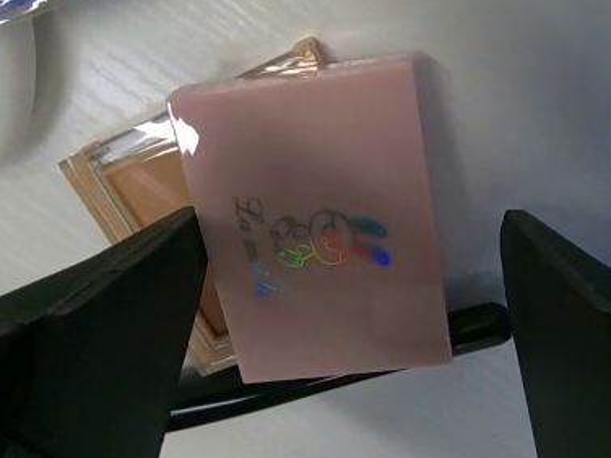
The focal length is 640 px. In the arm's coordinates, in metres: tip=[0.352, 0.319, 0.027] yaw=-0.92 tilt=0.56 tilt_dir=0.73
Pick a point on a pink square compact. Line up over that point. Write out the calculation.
Pink square compact: at (306, 168)
Where the gripper would land: (351, 221)
Offset right in the image ≈ -0.009 m
Offset up in the image ≈ 0.017 m
Image right, in the arm's axes = (cos(yaw), sin(yaw)) = (cos(-0.92), sin(-0.92)) = (0.606, -0.796)
Image up, in the arm's axes = (-sin(yaw), cos(yaw)) = (0.796, 0.606)
Move = offset right · image right + offset up · image up = -0.009 · (0.606, -0.796) + 0.017 · (0.796, 0.606) = (0.008, 0.017) m
New position = tip + move = (0.352, 0.319) + (0.008, 0.017) = (0.360, 0.336) m
Distance to move = √(0.008² + 0.017²) = 0.019 m
Lined up before the move (within 0.02 m)? 0.019 < 0.02, so yes
